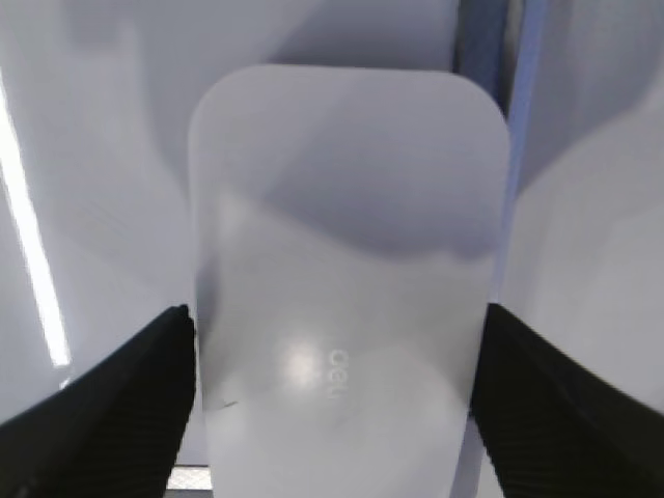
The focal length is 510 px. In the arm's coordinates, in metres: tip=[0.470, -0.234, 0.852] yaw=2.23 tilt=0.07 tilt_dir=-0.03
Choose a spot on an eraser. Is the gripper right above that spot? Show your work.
Eraser: at (343, 270)
Going straight down, the gripper lands at: (329, 336)
Gap right in the picture: about 0.003 m
Gap up in the picture: about 0.022 m
Picture right, in the arm's axes = (cos(yaw), sin(yaw)) = (cos(2.23), sin(2.23)) = (-0.612, 0.790)
Picture up, in the arm's axes = (-sin(yaw), cos(yaw)) = (-0.790, -0.612)
Move = gap right * picture right + gap up * picture up = 0.003 * (-0.612, 0.790) + 0.022 * (-0.790, -0.612) = (-0.019, -0.011) m
Target = tip + move = (0.470, -0.234) + (-0.019, -0.011) = (0.451, -0.245) m
Length of the move = sqrt((-0.019)^2 + (-0.011)^2) = 0.022 m
Lined up (within 0.02 m)? 0.022 >= 0.02, so no
